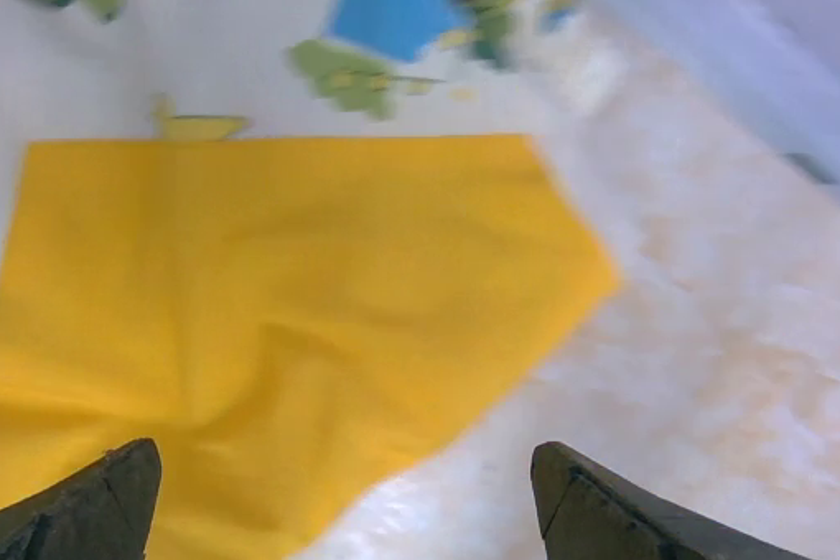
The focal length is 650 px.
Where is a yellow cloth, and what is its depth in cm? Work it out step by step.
Pixel: (298, 310)
Opposite edges: (40, 144), (362, 490)
Apparent size = √((362 - 40)² + (490 - 144)²) = 473 px
True size ≈ 18.1 cm
Depth = focal length · true size / apparent size = 650 · 18.1 / 473 = 24.9 cm
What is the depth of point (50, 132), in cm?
22.4
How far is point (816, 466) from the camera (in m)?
0.325
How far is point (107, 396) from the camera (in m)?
0.244
